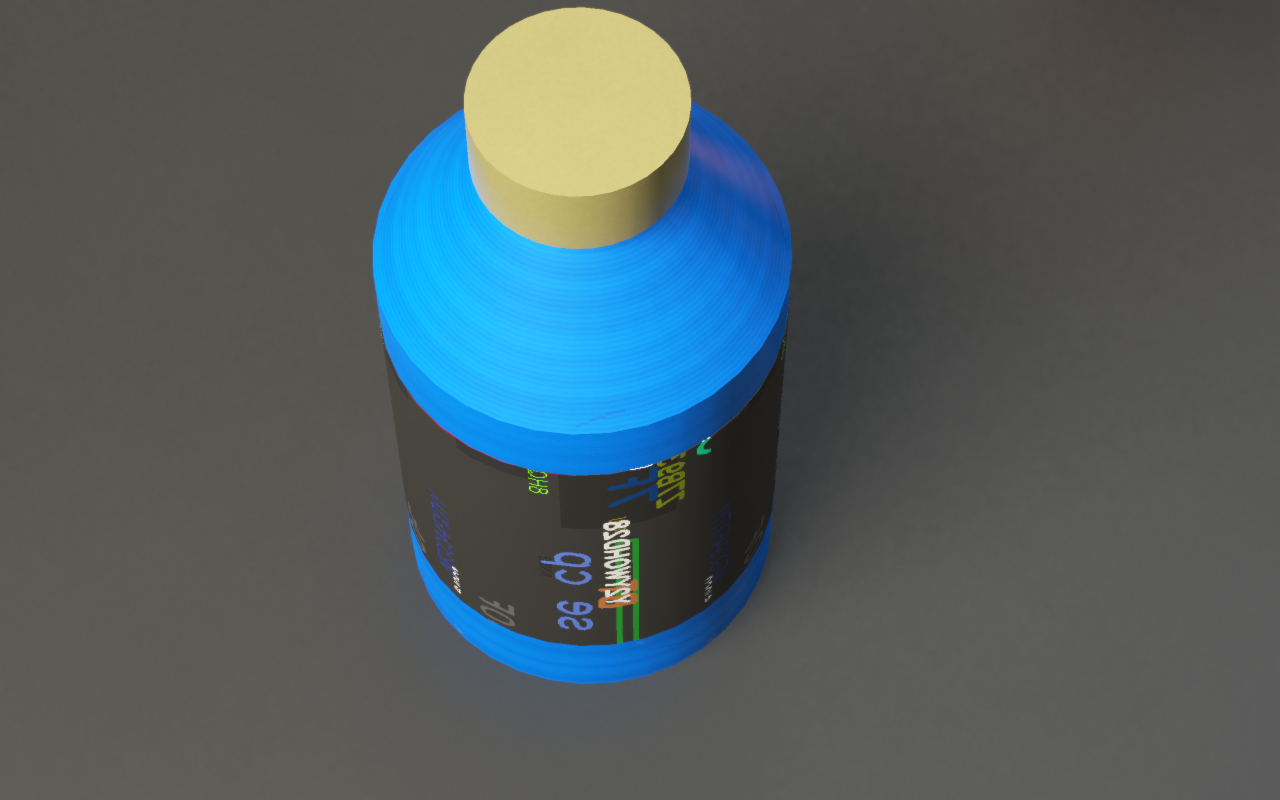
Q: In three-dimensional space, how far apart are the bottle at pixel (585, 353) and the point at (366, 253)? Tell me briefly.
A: About 12.8 cm.
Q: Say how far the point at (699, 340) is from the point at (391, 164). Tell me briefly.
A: I'd say 13.8 cm.
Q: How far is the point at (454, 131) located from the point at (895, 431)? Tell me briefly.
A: Roughly 11.9 cm.
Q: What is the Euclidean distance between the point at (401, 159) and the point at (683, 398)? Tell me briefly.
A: I get 13.8 cm.
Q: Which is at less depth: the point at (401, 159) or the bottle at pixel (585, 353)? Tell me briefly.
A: It's the bottle at pixel (585, 353).
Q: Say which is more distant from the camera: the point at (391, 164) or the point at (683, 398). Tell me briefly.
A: The point at (391, 164), by depth.
